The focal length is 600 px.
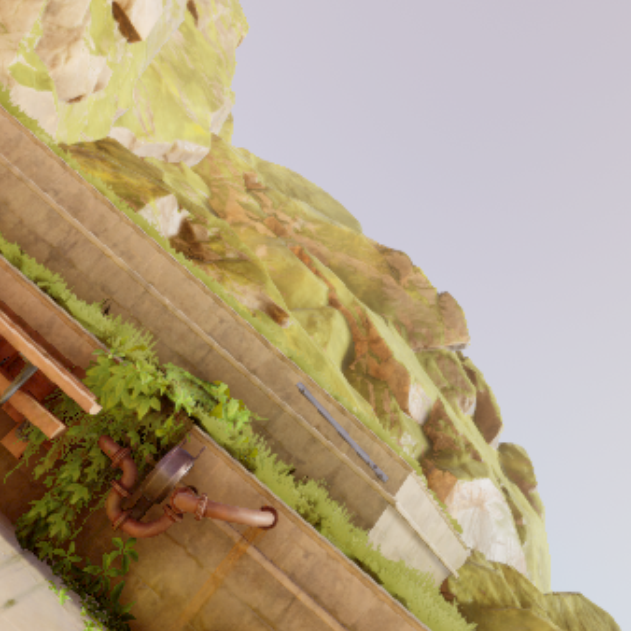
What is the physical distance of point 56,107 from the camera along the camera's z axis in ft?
39.4

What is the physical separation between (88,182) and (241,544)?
5892 mm

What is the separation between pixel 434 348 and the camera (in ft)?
69.1

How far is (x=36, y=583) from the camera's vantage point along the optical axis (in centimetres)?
600

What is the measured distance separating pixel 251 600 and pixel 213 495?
1.15 m

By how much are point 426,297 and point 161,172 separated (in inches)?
429

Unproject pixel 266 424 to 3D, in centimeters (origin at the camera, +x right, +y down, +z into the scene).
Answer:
(-72, 156, 906)

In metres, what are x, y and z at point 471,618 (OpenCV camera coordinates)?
(3.04, 5.80, 12.26)

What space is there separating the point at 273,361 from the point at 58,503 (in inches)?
138

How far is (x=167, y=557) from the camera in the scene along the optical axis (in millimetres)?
6875

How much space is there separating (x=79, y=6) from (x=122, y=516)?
10476 mm

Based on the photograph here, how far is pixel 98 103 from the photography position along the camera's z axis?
14301 millimetres

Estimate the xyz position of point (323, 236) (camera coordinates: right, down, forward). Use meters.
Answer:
(0.32, -2.96, 21.49)

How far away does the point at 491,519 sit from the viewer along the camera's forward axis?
16.8 meters

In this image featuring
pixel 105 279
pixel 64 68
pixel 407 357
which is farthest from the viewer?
pixel 407 357

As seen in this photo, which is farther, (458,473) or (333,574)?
(458,473)

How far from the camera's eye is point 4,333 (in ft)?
20.4

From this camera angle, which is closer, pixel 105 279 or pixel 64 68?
pixel 105 279

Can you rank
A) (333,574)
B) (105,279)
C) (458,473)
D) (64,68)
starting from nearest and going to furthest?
1. (333,574)
2. (105,279)
3. (64,68)
4. (458,473)

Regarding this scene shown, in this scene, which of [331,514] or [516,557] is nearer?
[331,514]

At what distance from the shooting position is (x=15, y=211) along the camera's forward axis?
28.1ft

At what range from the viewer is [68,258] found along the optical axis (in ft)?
28.4

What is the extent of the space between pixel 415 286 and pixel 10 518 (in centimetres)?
1684
